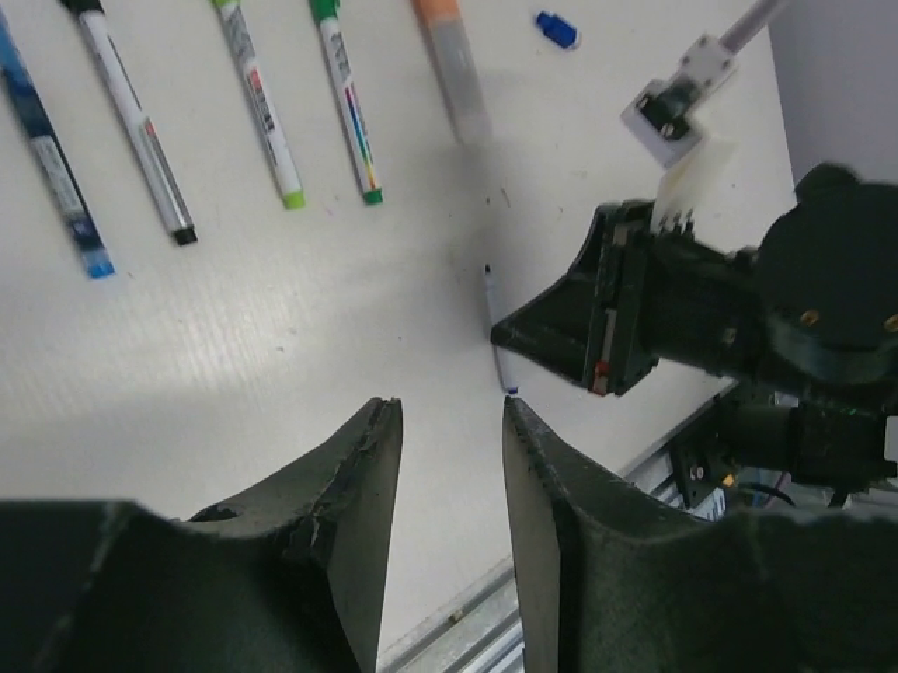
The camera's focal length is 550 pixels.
right shift needed to reach the white pen at (507, 379)? Reply YES or NO. YES
Would a move to the left bring the gripper in line with the blue cap at (559, 31)? Reply YES or NO. NO
How far must you still advance to be level with the blue cap at (559, 31) (millimetres)? 353 mm
Along the approach axis only, how far from the fingertips to the white pen at (507, 379) (millimetres)? 139 mm
